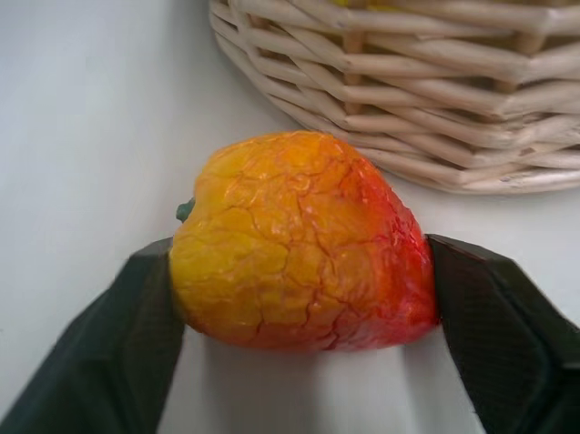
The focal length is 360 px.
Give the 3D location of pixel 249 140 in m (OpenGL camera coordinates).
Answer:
(-0.010, 0.018, -0.086)

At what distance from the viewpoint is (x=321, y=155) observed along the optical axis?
77 millimetres

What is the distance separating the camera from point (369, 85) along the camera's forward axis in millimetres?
99

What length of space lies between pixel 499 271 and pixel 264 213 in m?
0.05

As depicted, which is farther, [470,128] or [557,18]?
[470,128]

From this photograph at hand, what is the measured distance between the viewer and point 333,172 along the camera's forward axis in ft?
0.25

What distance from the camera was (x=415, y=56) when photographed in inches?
3.39

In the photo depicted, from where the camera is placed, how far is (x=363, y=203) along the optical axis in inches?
3.02

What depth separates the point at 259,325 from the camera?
0.07 metres

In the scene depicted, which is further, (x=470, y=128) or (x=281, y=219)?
(x=470, y=128)

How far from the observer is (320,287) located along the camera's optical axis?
0.07 m

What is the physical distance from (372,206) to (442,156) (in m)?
0.04

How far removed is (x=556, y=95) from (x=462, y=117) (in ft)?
0.07

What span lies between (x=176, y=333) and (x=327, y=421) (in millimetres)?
48

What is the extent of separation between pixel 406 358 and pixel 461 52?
0.261ft

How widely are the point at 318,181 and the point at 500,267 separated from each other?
0.04 metres

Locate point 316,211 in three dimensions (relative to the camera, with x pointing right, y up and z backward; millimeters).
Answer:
(5, 1, -72)

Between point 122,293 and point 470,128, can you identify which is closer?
point 122,293

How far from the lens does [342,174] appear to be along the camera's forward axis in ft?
0.25

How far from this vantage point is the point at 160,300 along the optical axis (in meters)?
0.07

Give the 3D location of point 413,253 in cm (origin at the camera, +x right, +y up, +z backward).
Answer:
(2.9, -0.8, -8.4)
